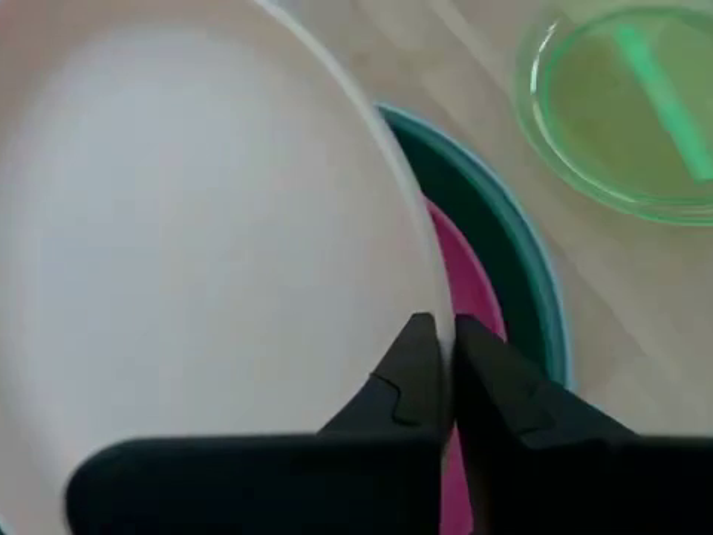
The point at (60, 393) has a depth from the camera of 16.3 cm.
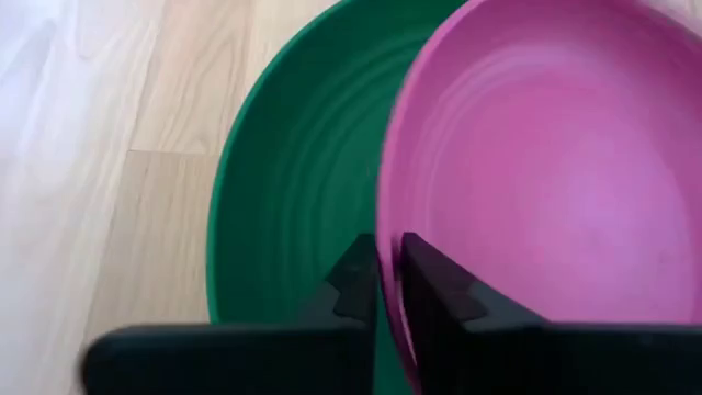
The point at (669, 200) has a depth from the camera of 14.6 cm.
